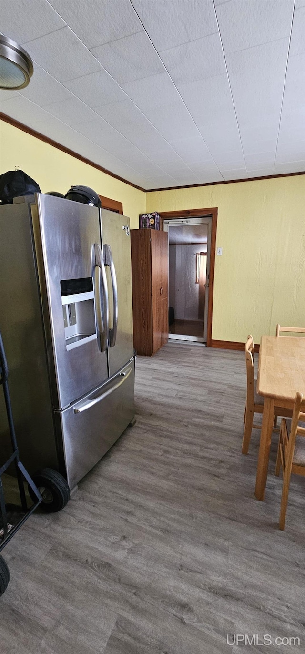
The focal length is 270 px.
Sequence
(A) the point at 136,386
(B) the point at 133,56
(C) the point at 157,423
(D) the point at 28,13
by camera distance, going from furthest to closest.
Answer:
(A) the point at 136,386 > (C) the point at 157,423 > (B) the point at 133,56 > (D) the point at 28,13

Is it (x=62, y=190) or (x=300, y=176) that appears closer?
(x=62, y=190)

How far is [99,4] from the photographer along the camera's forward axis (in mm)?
1218

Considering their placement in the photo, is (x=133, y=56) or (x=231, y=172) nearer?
(x=133, y=56)

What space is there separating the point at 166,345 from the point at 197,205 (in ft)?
7.91

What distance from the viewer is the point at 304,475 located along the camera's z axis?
141cm

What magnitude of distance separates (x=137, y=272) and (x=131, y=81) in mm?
2419

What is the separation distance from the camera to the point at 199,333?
5234mm

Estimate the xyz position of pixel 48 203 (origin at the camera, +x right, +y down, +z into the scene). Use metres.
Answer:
(-0.51, -0.61, 1.34)

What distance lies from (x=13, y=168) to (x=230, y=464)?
2.94 meters

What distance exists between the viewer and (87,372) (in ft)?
5.72

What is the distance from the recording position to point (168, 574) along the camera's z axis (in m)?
1.32

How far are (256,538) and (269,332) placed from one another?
10.9ft

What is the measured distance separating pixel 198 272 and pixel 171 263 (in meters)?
0.56

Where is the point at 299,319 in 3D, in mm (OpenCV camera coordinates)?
(2250, -120, 4148)

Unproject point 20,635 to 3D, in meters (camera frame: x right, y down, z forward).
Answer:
(-0.54, 1.26, 1.11)

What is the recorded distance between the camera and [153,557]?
139 centimetres

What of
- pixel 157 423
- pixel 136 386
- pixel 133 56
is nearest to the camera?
pixel 133 56

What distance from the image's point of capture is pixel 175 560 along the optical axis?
54.4 inches

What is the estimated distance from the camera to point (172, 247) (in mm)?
5047

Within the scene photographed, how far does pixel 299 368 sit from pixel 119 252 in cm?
151

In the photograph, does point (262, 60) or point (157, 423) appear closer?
point (262, 60)

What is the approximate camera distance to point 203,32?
4.53ft
